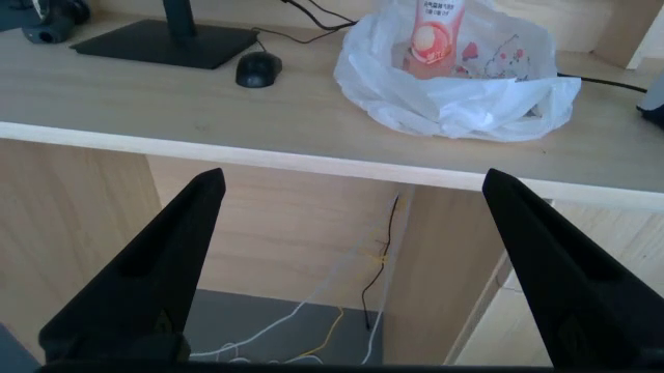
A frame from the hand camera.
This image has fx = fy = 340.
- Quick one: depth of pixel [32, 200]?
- 24.5 inches
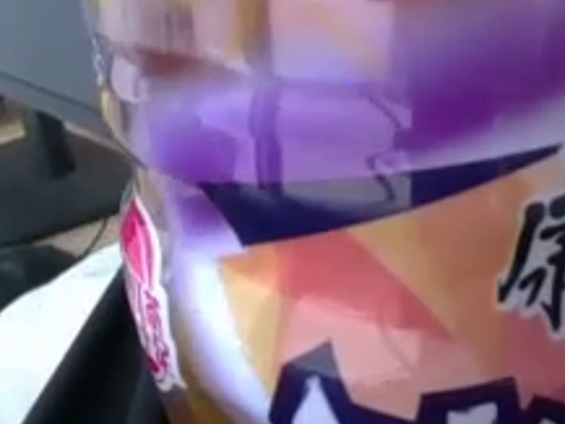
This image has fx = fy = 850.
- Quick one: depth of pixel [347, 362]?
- 2.7 inches
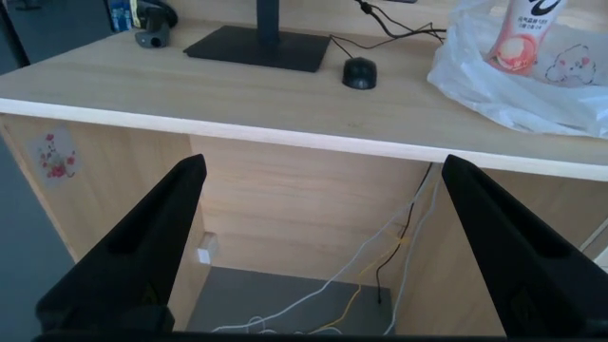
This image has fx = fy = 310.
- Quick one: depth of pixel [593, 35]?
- 17.6 inches
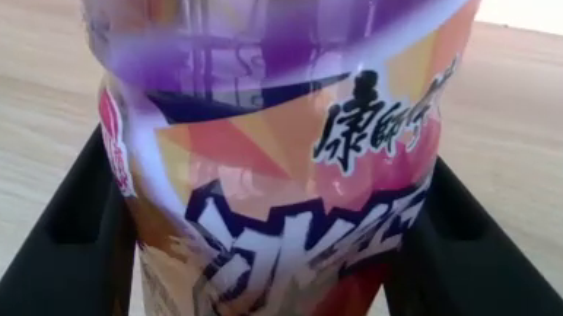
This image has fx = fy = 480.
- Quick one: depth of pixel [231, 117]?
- 2.5 inches
